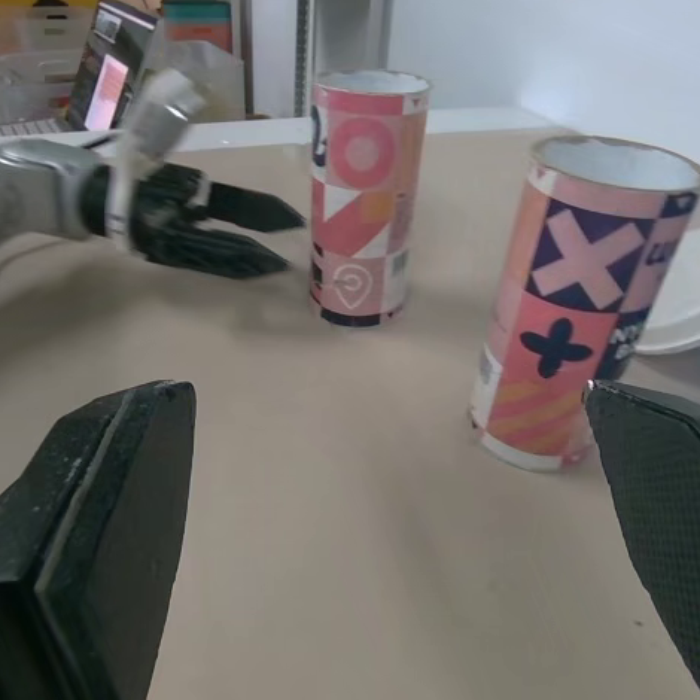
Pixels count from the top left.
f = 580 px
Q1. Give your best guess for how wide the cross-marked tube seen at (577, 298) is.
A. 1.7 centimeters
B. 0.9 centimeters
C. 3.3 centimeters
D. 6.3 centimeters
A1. D.

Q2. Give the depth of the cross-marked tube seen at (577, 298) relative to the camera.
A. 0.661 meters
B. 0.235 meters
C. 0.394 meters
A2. B.

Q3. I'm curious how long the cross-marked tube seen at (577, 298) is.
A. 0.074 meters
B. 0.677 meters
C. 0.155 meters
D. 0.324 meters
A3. C.

